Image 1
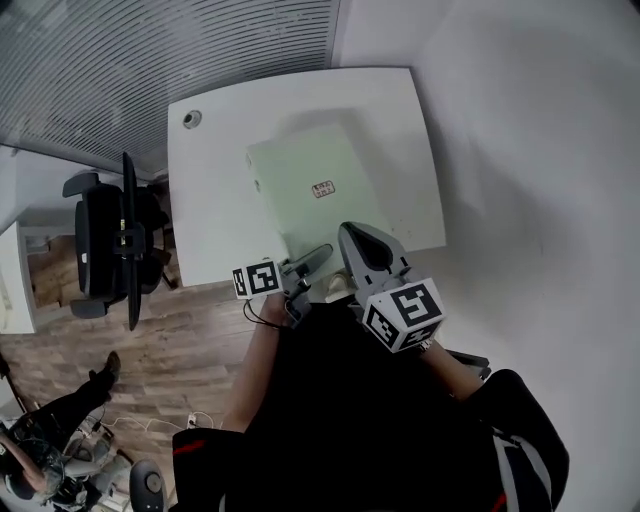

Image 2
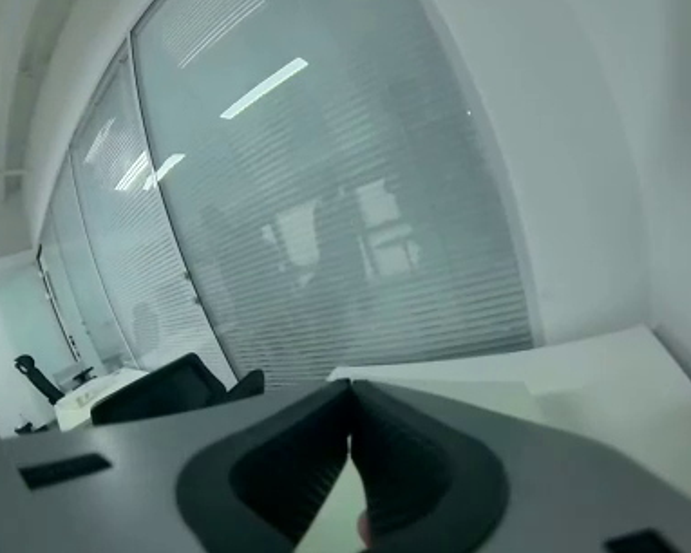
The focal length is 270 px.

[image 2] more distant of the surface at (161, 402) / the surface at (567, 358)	the surface at (161, 402)
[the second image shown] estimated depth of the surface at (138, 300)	1249 mm
